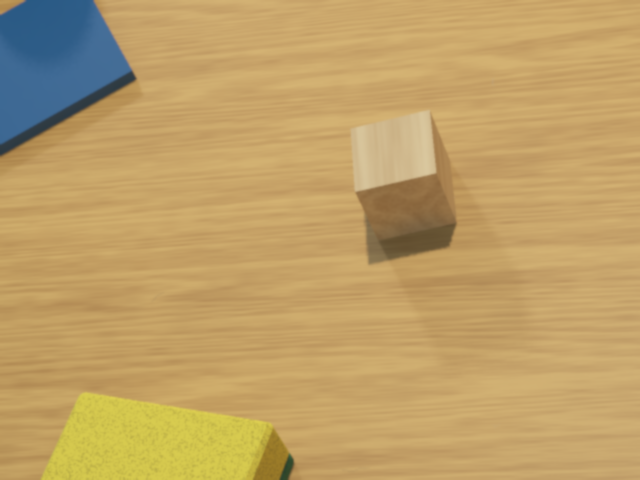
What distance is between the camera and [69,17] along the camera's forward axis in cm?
95.6

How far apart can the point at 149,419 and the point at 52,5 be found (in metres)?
0.29

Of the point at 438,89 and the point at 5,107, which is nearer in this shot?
the point at 438,89

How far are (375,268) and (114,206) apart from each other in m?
0.14

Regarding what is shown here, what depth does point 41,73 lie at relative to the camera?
0.94 meters

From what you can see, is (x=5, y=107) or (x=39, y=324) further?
(x=5, y=107)

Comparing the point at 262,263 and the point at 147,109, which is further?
the point at 147,109

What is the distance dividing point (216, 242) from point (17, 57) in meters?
0.18

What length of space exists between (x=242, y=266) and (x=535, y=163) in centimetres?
13.8

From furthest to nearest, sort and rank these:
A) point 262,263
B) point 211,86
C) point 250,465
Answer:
point 211,86
point 262,263
point 250,465

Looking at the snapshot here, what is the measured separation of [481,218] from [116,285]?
0.17 m

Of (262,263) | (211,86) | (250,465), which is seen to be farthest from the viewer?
(211,86)

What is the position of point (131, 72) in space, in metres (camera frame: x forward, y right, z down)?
(0.919, -0.093, -0.083)

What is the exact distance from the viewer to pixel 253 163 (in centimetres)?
86.6

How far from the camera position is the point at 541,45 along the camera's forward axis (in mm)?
855

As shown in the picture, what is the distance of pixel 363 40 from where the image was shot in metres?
0.89

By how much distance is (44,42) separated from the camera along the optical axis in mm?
950

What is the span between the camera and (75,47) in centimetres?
94.1

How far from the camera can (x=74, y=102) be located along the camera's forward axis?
0.92 meters

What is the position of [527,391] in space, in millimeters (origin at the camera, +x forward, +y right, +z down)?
(747, 83, 61)

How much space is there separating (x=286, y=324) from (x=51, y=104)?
0.20m

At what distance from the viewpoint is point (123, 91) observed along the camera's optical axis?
92.1 centimetres

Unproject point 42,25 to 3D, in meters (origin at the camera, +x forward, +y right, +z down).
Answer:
(0.959, -0.143, -0.111)
